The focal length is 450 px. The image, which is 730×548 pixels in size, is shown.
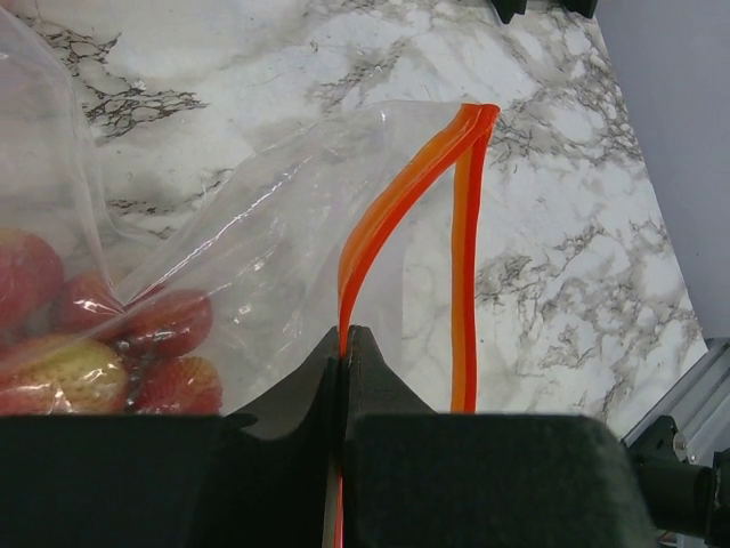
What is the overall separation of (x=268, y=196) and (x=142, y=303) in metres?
0.101

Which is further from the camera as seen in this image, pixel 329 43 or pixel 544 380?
pixel 544 380

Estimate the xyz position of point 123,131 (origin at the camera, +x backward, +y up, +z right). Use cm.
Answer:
(-24.8, 8.3, -13.8)

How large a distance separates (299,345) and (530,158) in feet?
1.040

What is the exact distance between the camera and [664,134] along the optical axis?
22.99 inches

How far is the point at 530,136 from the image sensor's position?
0.458m

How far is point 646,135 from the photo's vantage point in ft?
1.965

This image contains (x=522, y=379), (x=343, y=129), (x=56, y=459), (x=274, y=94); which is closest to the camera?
(x=56, y=459)

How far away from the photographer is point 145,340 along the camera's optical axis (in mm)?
231

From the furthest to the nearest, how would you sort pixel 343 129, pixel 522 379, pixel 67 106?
pixel 522 379
pixel 343 129
pixel 67 106

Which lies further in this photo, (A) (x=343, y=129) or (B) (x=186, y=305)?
(A) (x=343, y=129)

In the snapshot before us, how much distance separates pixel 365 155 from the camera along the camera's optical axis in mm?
336

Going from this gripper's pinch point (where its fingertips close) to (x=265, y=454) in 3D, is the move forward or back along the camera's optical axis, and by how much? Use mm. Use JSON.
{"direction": "back", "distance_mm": 106}

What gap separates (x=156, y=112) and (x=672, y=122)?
0.615 m

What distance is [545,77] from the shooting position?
49.4 cm

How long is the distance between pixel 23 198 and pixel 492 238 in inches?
13.15

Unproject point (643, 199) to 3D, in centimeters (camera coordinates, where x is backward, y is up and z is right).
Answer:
(-57.2, 10.4, 35.4)

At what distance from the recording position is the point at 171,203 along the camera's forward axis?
25.6 centimetres

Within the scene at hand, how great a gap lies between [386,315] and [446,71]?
0.238 metres

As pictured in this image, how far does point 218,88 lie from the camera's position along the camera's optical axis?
0.284 meters

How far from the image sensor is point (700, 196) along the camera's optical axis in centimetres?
57.5

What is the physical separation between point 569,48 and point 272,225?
0.463 metres

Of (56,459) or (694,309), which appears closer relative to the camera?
(56,459)

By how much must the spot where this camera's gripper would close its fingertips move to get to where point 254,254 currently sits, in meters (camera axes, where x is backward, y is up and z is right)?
(-0.127, 0.035, -0.063)

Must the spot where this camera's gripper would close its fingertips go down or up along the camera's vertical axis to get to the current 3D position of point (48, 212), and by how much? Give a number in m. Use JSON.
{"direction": "up", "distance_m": 0.052}

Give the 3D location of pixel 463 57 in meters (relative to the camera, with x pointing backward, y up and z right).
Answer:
(-0.422, 0.211, 0.090)

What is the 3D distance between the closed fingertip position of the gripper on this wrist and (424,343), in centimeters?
19.7
